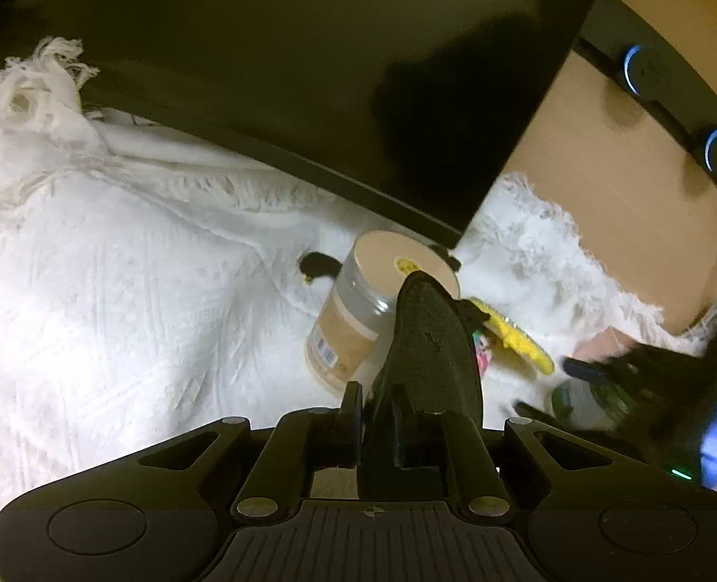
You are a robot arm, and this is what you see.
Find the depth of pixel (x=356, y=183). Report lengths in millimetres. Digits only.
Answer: 288
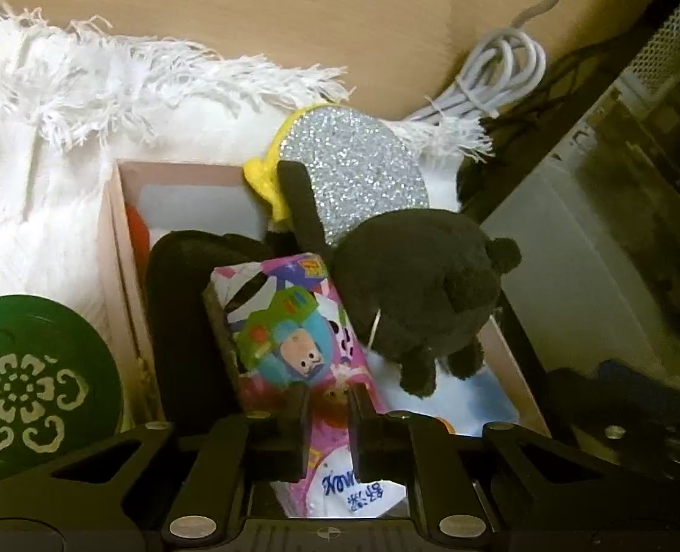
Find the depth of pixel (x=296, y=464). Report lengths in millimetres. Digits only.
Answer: 95
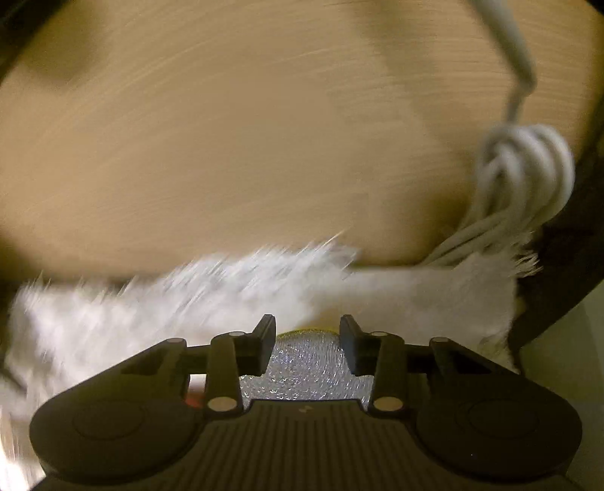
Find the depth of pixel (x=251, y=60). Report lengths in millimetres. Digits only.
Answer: 90
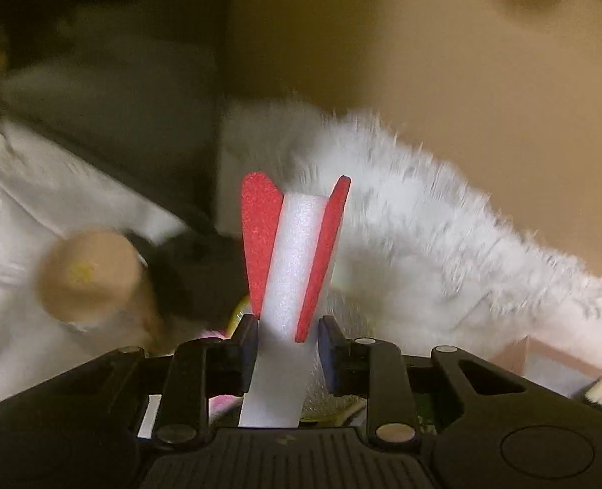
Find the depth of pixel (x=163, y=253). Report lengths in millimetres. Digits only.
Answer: 264
